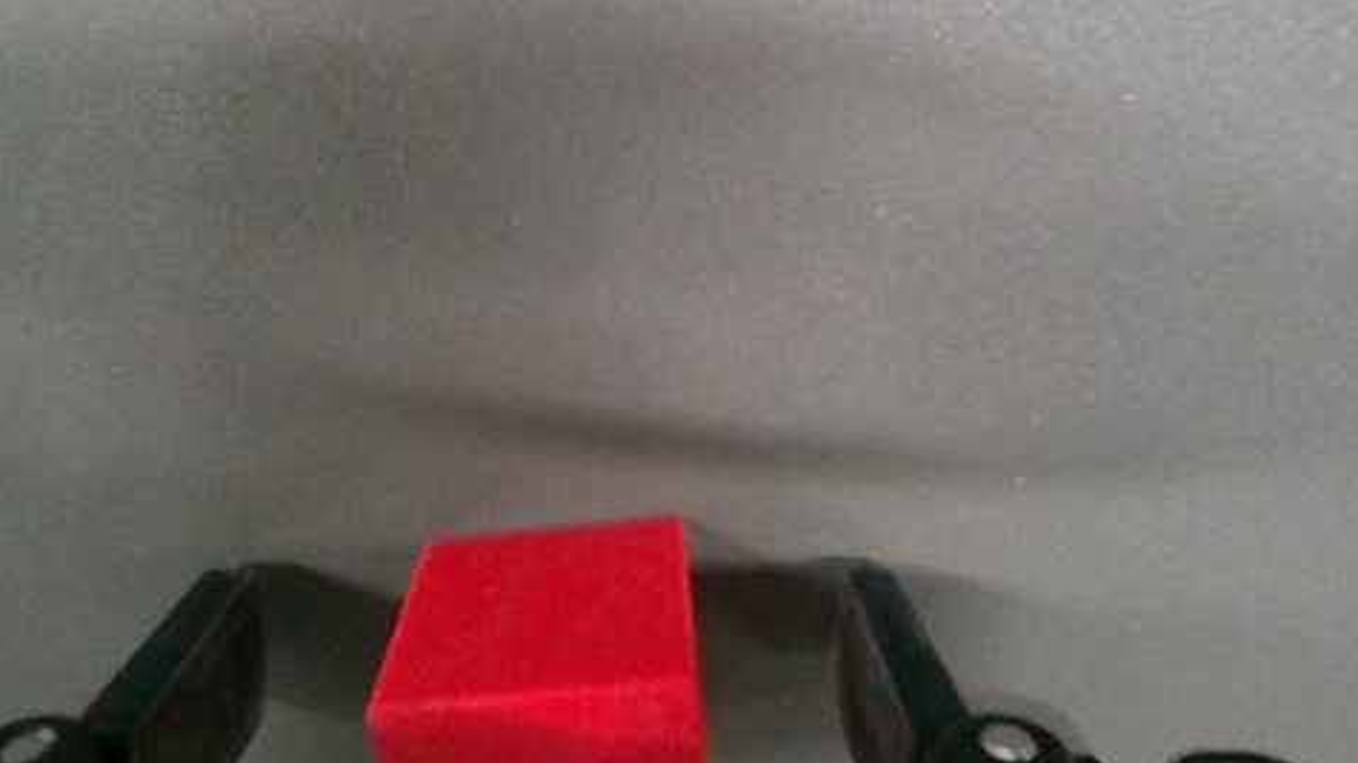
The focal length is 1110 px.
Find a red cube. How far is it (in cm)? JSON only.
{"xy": [538, 712], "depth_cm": 11.3}
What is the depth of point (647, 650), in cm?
11.8
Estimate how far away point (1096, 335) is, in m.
0.140
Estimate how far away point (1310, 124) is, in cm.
13.4
